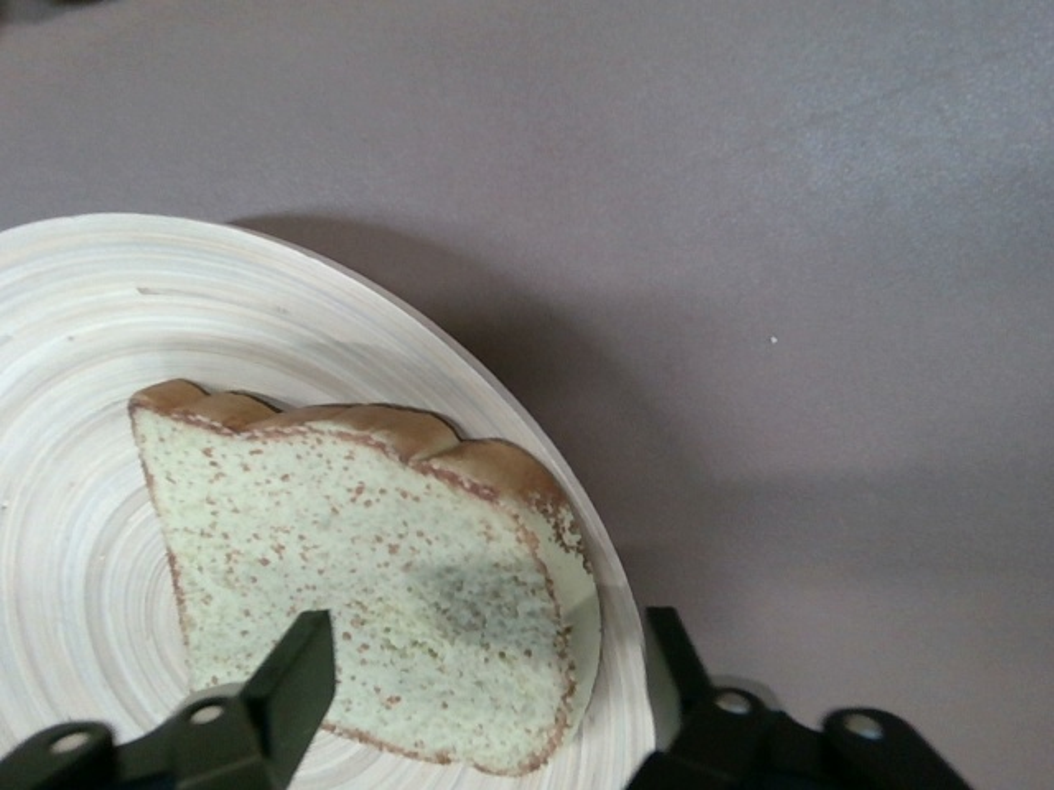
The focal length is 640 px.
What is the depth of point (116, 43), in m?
0.204
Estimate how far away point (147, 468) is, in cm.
16.6
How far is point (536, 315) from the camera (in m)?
0.195
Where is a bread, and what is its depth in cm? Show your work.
Location: (364, 543)
Edges: (162, 529), (600, 623)
Apparent size = √((600 - 162)² + (623 - 529)²) = 448 px
Physical size ≈ 12.0 cm
Depth = focal length · physical size / apparent size = 640 · 12.0 / 448 = 17.1 cm
